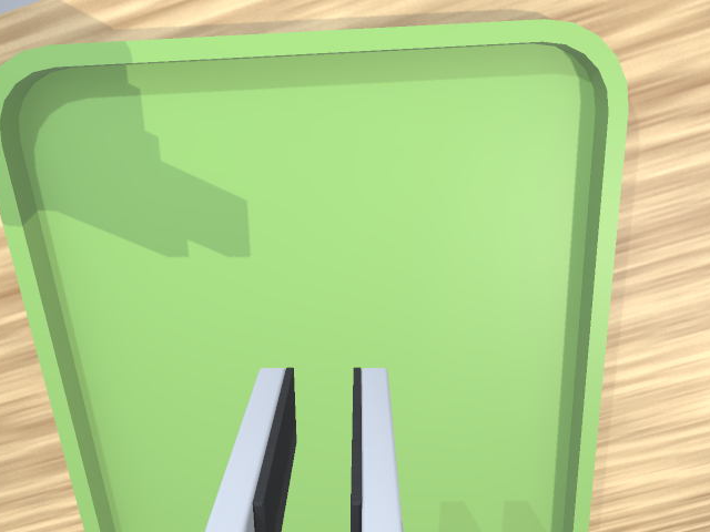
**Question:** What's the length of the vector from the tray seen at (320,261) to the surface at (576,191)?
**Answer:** 93 millimeters

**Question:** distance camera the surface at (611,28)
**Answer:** 179 millimeters

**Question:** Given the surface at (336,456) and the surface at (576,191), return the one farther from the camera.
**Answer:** The surface at (336,456)

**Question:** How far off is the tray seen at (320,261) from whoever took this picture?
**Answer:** 201 millimeters

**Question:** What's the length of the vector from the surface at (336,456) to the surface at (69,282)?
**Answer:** 122 millimeters

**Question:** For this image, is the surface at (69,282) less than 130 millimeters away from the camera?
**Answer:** No

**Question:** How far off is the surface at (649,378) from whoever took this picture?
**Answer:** 219 millimeters

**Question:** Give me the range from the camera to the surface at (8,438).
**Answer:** 229 millimeters

